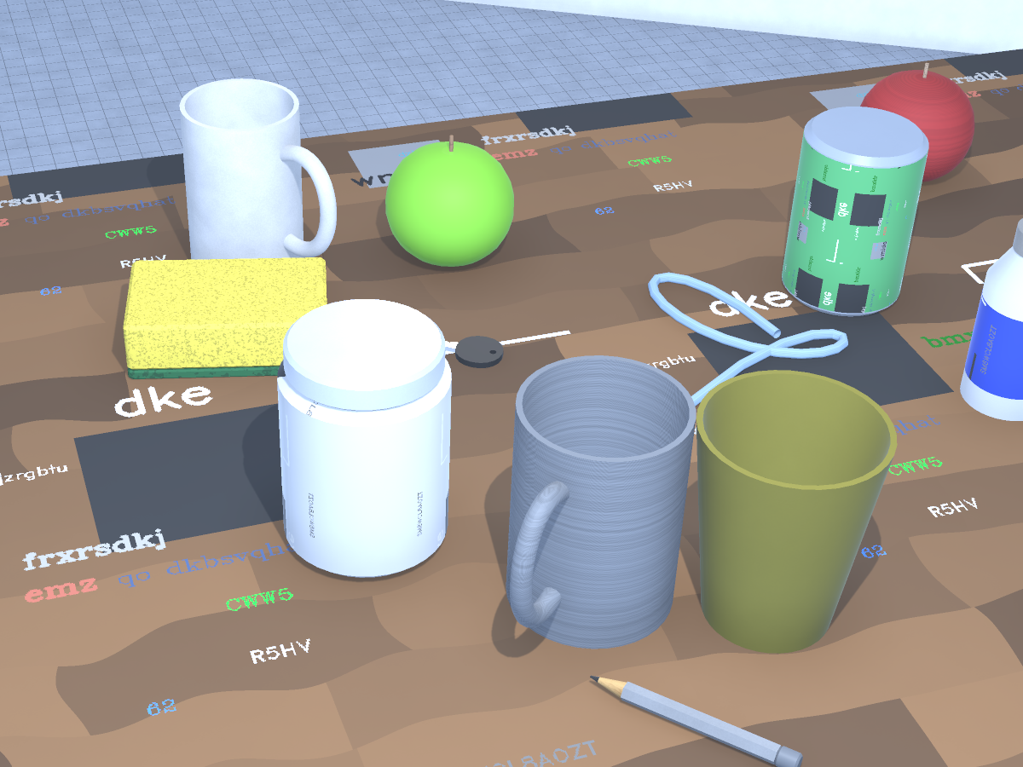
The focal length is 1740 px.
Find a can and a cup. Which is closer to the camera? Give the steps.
Can: pixel (853, 210), depth ≈ 102.6 cm
Cup: pixel (777, 527), depth ≈ 77.1 cm
Depths: 77.1 < 102.6
Answer: cup
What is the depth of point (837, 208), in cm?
102.9
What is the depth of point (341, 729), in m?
0.777
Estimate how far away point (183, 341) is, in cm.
97.6
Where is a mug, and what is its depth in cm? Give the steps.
Location: (250, 173)
Opposite edges: (252, 79), (265, 257)
Size in pixels = √((265 − 252)² + (257 − 79)²) = 178 px
True size ≈ 11.0 cm
Distance = focal length × true size / size in pixels = 1740 × 11.0 / 178 = 107.5 cm
